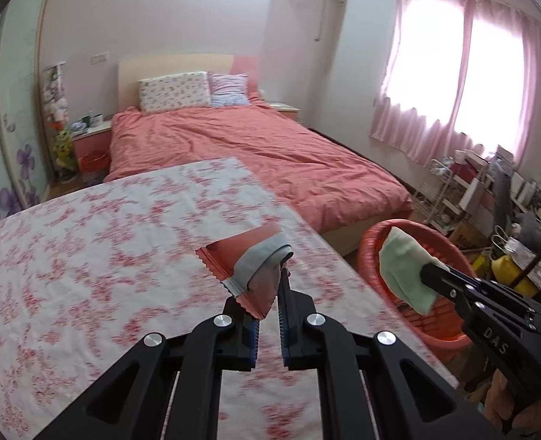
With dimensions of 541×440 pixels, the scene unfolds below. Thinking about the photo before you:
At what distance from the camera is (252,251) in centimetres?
9.2

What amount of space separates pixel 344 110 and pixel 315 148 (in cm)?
178.5

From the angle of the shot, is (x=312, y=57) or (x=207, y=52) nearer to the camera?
(x=207, y=52)

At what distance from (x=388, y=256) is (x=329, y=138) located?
318.6 cm

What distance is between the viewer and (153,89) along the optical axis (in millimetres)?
1584

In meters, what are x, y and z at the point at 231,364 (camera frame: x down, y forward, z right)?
(0.048, 0.064, -0.013)

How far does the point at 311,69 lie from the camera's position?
261.3 centimetres

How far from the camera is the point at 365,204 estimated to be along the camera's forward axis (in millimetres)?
942

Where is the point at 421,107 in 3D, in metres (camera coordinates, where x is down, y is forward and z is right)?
(-1.188, 1.790, 1.594)

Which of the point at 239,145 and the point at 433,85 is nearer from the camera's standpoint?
the point at 239,145

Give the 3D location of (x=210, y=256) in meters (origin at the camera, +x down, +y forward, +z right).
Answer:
(0.015, 0.089, -0.024)

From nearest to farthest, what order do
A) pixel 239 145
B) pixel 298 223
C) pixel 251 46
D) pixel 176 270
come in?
pixel 176 270 → pixel 298 223 → pixel 239 145 → pixel 251 46

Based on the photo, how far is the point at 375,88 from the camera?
2.194 m

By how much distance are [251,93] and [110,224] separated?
95.02 inches

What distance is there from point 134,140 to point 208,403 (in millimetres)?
1502

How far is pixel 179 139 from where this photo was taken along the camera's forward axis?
120.0 cm

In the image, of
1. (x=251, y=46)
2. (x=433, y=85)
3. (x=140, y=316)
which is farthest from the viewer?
(x=251, y=46)

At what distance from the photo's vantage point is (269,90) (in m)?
2.514

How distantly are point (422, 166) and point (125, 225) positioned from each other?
2.597 m

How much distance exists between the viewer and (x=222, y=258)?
0.089 metres

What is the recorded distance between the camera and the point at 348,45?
2.225 meters

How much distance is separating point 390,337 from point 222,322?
0.197ft

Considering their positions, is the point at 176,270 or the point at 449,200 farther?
the point at 449,200
